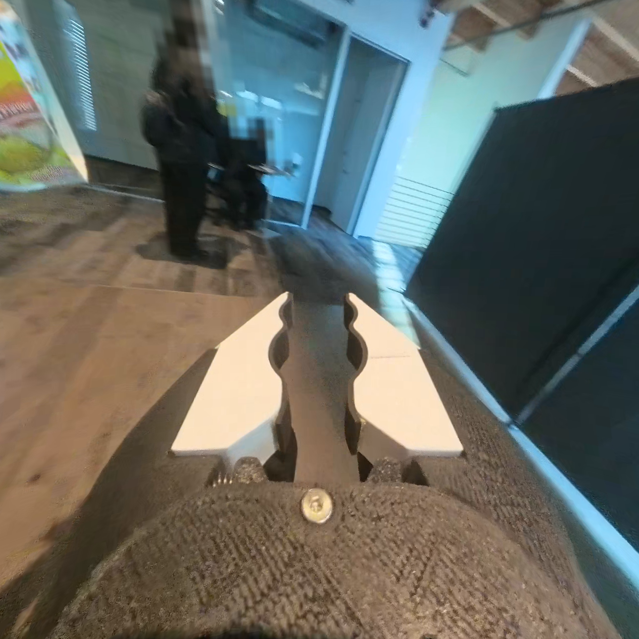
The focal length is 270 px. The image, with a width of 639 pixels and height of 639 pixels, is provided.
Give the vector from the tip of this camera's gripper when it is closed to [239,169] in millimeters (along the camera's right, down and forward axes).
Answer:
(-943, -1760, 3018)

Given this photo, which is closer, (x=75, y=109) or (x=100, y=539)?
(x=100, y=539)

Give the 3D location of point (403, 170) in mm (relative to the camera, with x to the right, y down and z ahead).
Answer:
(1426, -2512, 4532)

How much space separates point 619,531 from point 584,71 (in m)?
6.467

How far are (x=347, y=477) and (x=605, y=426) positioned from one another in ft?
3.914

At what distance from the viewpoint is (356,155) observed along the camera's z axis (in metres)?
4.674

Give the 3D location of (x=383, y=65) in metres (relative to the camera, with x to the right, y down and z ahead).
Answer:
(0.959, -3.789, 3.993)

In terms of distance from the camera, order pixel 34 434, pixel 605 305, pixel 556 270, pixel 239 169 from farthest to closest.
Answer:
pixel 239 169
pixel 556 270
pixel 605 305
pixel 34 434

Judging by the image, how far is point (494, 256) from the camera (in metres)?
1.895

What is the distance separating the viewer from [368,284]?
10.138ft

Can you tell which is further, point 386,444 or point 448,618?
point 386,444

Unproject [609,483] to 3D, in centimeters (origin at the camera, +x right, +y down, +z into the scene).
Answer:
(128.9, 72.8, 119.1)

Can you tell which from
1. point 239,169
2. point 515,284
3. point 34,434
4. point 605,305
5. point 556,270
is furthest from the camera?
point 239,169

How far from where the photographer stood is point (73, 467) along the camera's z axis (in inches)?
36.54

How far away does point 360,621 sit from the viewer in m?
0.038

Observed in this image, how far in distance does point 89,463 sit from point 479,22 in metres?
6.967

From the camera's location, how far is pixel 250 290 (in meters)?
2.260

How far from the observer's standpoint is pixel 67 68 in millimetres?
3820

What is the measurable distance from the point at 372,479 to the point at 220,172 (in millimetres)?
3837

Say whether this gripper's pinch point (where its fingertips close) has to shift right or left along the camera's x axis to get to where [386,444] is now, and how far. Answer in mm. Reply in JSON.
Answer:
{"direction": "right", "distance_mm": 17}

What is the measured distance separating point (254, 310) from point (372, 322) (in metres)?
1.986

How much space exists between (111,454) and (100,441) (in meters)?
0.076

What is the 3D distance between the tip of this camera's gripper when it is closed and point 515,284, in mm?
2003

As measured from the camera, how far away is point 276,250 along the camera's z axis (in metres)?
3.231

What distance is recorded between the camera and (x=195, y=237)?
2415 mm

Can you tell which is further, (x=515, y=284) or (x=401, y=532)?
(x=515, y=284)

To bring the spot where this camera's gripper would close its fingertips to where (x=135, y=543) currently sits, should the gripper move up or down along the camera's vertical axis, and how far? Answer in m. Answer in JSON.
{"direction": "down", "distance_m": 0.052}
